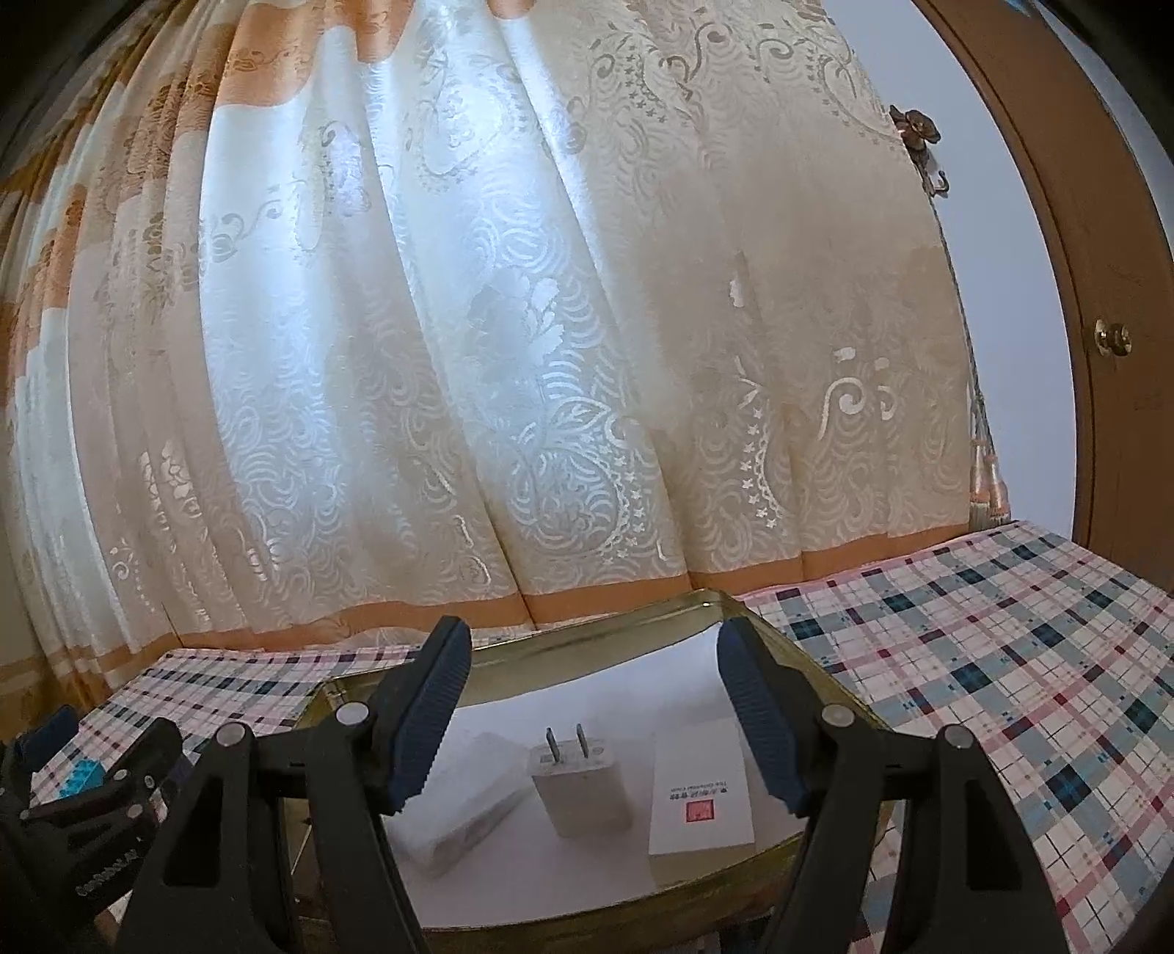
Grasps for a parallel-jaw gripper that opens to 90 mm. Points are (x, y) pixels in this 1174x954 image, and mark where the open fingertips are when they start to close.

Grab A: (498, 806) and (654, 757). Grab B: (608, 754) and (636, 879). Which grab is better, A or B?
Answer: A

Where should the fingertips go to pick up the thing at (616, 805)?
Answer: [[524, 756], [656, 821]]

